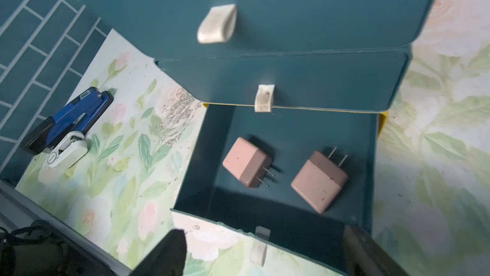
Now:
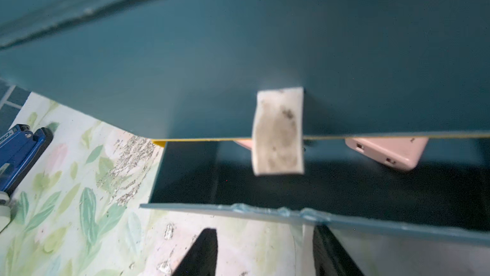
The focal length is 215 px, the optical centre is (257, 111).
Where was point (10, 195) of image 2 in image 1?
[84, 135]
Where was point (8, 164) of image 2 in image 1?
[84, 114]
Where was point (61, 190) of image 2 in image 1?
[123, 134]
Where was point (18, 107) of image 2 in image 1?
[77, 73]
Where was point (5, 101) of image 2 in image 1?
[69, 68]
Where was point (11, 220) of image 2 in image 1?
[88, 150]
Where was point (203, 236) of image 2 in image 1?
on the gripper
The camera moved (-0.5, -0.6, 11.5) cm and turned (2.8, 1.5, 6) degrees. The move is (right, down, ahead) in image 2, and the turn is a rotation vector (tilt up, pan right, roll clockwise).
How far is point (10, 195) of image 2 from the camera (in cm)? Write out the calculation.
In image 1: (84, 135)
Lens distortion: small, but non-square pixels can throw off triangulation
Depth ~ 29.3 cm
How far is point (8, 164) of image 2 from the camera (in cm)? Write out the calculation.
In image 1: (84, 114)
Lens distortion: small
Corrected for the turn = (84, 114) rotated by (-2.8, -1.5, -6) degrees = (76, 144)
Shift in x = 76 - 8 = 68 px
Pixels from centre = 76 - 257 = -181 px
Depth = (focal length * move right - pixels from centre * move ahead) / shift = (215 * (-0.5) - (-181) * 11.5) / 68 = (-107.5 - (-2081.5)) / 68 = 1974 / 68 = 29.0 cm
